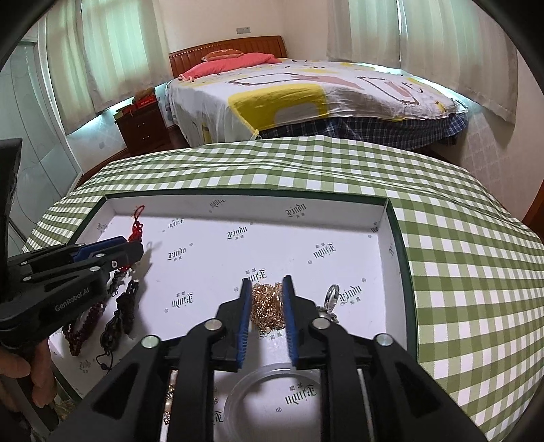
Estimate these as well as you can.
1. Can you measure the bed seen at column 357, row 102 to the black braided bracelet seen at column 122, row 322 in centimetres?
Roughly 61.0 cm
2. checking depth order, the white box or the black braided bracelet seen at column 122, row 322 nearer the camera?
The black braided bracelet
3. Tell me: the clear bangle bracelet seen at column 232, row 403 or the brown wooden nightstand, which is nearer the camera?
The clear bangle bracelet
